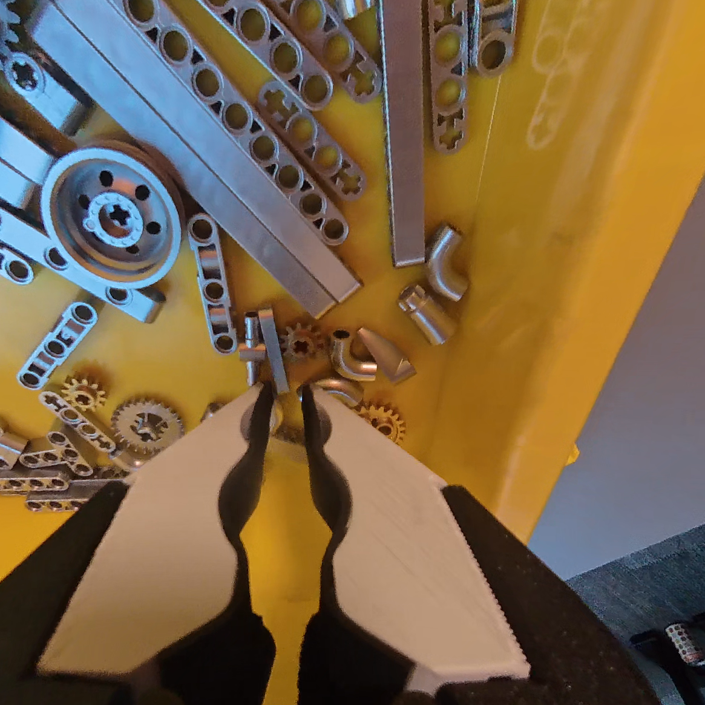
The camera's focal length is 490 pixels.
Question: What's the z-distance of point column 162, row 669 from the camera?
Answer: 0.055 m

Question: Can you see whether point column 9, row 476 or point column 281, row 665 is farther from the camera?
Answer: point column 9, row 476

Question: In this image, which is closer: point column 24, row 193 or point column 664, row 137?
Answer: point column 664, row 137

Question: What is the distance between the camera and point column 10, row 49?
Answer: 0.103 m

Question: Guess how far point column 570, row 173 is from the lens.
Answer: 0.098 m

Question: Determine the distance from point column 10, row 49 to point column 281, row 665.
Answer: 0.160 m

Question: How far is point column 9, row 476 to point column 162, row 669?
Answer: 0.142 m

